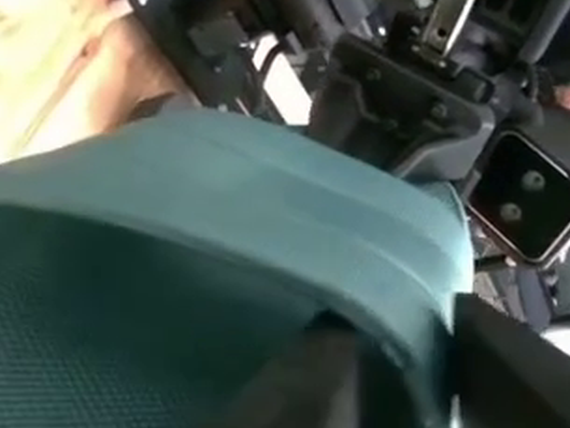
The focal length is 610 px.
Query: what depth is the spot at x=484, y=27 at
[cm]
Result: 19.6 cm
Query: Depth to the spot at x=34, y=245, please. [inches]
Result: 4.7 in
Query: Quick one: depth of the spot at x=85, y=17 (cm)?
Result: 43.8 cm
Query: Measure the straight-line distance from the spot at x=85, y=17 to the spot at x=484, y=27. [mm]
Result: 325 mm
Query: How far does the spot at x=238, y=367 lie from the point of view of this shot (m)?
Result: 0.121 m
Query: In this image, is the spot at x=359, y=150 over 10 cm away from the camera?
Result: yes
